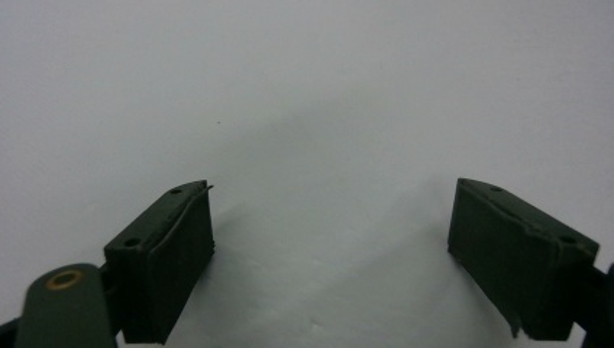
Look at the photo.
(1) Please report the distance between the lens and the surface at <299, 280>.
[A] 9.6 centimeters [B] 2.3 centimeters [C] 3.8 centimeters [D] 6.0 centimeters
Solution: A
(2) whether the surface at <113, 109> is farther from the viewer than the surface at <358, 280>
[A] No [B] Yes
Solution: B
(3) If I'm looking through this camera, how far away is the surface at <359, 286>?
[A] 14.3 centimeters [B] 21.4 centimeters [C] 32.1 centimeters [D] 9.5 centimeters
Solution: D
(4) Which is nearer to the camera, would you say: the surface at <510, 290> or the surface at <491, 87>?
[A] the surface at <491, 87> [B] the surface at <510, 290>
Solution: B
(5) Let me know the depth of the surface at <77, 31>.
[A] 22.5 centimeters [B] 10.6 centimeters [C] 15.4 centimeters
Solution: C
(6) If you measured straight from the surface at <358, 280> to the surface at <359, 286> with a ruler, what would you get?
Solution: 0.2 centimeters.
